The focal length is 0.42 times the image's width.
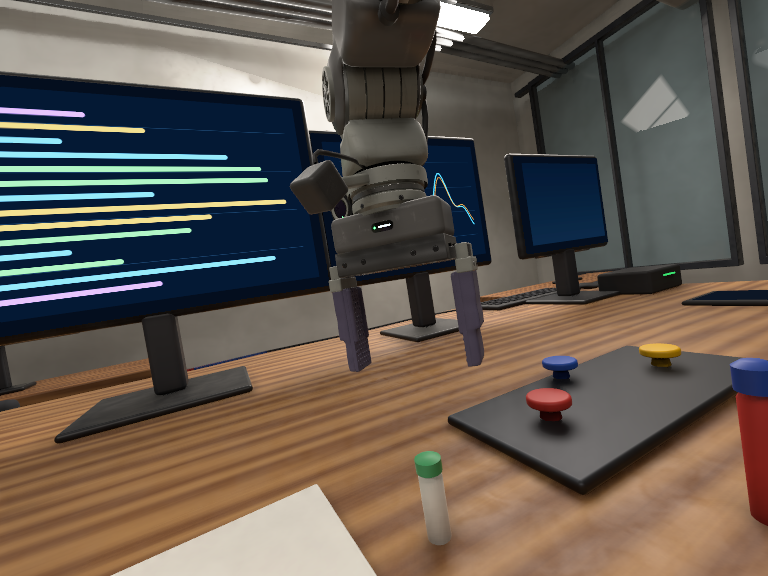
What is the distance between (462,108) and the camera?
412.9 centimetres

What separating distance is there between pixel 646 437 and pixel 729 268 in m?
3.680

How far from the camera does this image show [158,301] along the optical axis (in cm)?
81.7

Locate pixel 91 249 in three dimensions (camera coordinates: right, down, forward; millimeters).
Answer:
(-662, -87, 761)

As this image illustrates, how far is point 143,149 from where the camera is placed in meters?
0.811

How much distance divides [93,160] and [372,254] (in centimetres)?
86.3

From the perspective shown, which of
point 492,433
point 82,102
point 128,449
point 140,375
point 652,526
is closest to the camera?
point 652,526

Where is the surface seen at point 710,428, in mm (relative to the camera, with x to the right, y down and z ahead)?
(357, 154, 368)

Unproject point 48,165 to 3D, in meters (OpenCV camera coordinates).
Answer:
(-0.733, -0.268, 0.735)

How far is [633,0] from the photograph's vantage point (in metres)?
3.167

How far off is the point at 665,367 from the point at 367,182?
55.7cm

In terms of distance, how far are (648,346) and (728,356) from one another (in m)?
0.111

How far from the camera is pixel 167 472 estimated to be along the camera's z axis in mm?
463

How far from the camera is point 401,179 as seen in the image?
259 mm

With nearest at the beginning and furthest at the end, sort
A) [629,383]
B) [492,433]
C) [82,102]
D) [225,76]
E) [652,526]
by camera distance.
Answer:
[652,526] → [492,433] → [629,383] → [82,102] → [225,76]

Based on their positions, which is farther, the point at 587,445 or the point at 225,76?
the point at 225,76

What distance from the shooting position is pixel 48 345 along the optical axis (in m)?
2.402

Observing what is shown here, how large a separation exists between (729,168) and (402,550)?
12.102 feet

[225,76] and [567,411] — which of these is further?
[225,76]

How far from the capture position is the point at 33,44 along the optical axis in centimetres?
207.7

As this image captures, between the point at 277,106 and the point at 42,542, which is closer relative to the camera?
the point at 42,542

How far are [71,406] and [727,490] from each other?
4.381ft

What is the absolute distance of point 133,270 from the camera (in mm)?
793
